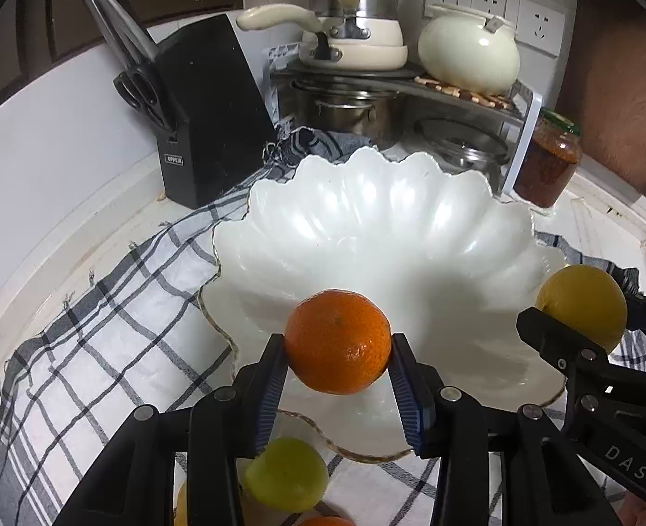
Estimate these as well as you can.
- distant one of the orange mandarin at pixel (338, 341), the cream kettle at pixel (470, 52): cream kettle
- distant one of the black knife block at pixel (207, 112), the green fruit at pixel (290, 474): black knife block
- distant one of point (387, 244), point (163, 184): point (163, 184)
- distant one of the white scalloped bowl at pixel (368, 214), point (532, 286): white scalloped bowl at pixel (368, 214)
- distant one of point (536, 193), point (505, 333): point (536, 193)
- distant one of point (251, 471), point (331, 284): point (331, 284)
